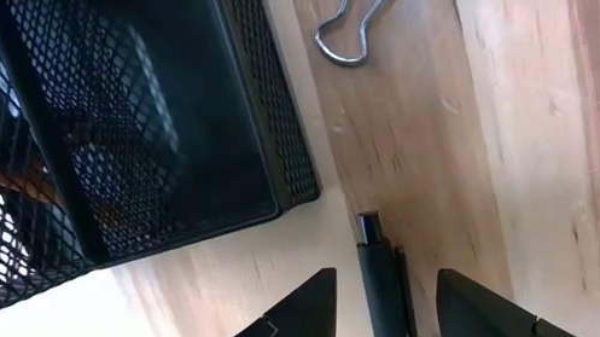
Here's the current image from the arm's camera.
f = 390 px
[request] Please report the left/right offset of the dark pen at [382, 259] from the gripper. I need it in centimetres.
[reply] 0.3 cm left
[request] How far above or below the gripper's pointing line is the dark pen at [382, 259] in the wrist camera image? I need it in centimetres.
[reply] 0.5 cm up
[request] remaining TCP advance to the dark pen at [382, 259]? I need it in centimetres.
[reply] 0.8 cm
